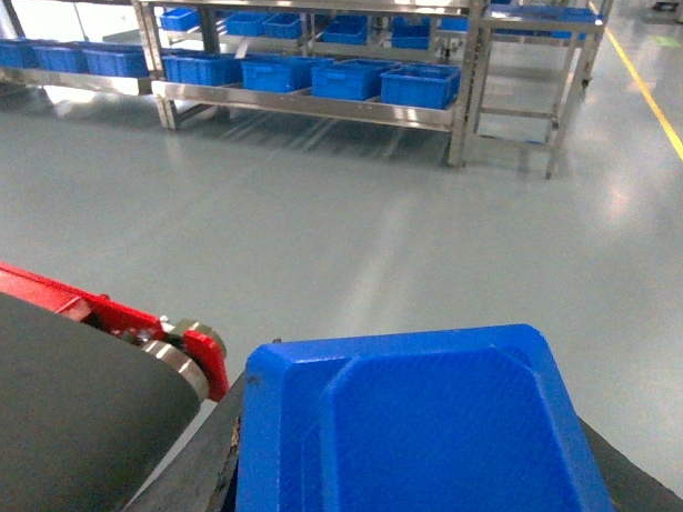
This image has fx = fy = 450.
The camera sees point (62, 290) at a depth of 501 millimetres.
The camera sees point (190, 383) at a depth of 430 millimetres.
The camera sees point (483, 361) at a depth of 67 millimetres.
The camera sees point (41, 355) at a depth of 411 millimetres.
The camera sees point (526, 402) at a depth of 64 millimetres.
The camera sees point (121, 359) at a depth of 411 millimetres.
